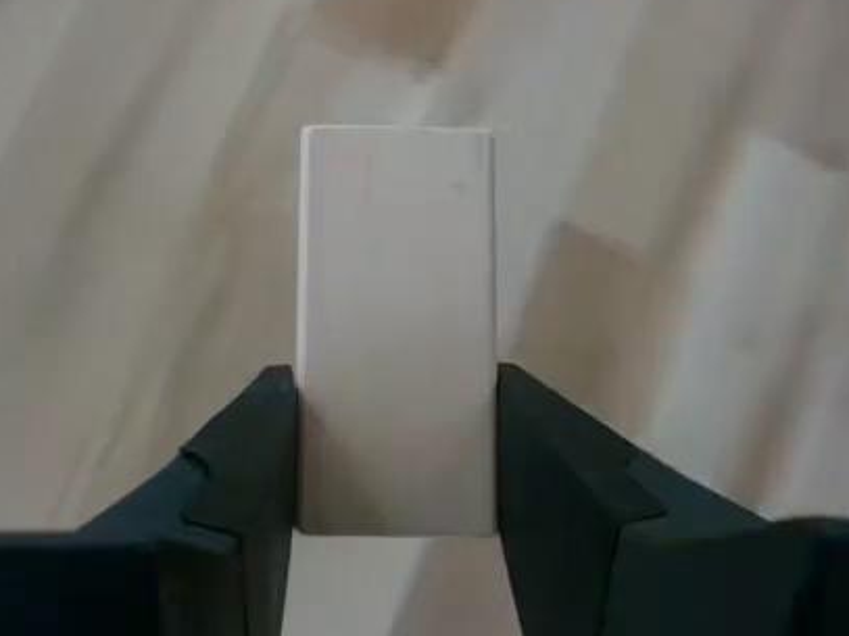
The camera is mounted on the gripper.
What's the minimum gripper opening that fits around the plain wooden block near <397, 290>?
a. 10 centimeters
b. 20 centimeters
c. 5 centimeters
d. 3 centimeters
d. 3 centimeters
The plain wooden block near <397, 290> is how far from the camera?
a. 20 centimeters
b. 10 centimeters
b. 10 centimeters
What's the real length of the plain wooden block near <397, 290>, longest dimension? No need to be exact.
6 centimeters
